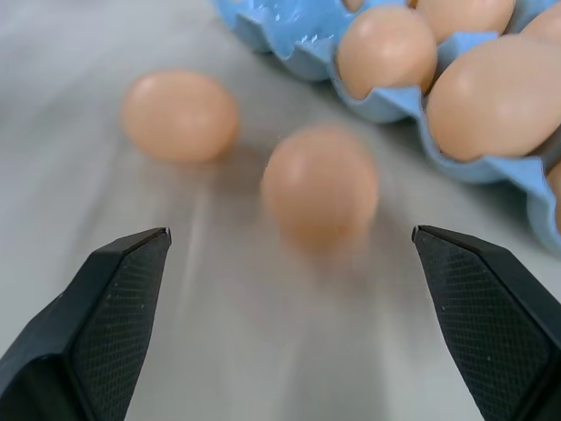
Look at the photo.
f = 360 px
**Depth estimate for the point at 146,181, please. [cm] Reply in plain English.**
About 16.2 cm from the camera.

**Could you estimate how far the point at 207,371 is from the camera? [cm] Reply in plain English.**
11.1 cm, roughly.

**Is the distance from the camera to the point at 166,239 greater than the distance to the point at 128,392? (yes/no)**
yes

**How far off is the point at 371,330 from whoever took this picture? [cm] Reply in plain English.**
It's about 11.7 cm away.

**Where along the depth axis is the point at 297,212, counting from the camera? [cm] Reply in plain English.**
It's about 11.5 cm away.

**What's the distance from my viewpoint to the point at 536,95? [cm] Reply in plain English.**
Its depth is about 11.2 cm.

